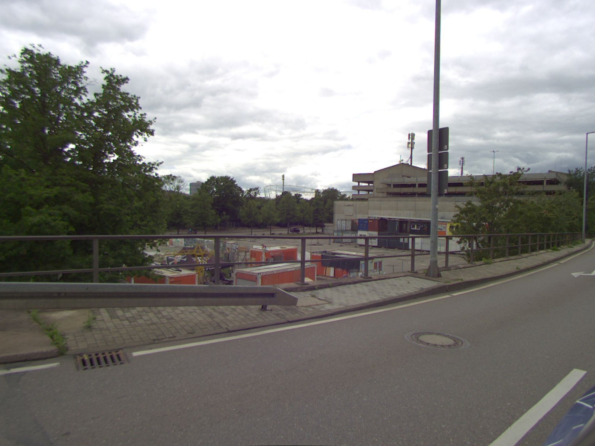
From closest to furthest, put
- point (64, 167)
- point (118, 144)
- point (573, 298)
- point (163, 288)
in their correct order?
point (573, 298) < point (64, 167) < point (118, 144) < point (163, 288)

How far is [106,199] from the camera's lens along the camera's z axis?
15.2 m

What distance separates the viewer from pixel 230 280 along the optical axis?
3312cm

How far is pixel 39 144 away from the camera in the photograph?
15442mm

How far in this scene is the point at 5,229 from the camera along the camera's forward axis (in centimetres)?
1284

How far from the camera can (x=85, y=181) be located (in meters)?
17.1

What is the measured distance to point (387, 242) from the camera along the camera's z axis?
77857 millimetres

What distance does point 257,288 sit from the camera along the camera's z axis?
76.8ft

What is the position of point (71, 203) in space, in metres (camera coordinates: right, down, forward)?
(-9.06, -0.75, 14.61)

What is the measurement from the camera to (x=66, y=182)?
46.1 ft

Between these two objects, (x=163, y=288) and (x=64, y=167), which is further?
(x=163, y=288)

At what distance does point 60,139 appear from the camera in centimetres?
1372

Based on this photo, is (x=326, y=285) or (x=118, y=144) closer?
(x=118, y=144)

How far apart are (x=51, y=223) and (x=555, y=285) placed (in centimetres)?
1513

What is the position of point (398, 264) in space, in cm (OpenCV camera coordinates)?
(1413, 553, 5206)

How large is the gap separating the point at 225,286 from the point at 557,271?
25893 mm

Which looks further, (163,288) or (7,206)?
(163,288)

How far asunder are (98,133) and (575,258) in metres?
23.7

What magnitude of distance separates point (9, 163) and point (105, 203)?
4035 mm

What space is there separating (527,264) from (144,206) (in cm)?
1687

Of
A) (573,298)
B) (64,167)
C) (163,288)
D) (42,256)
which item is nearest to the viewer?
(573,298)

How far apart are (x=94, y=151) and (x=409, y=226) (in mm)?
71997

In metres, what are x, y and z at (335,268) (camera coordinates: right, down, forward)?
(3.76, 4.41, 36.86)
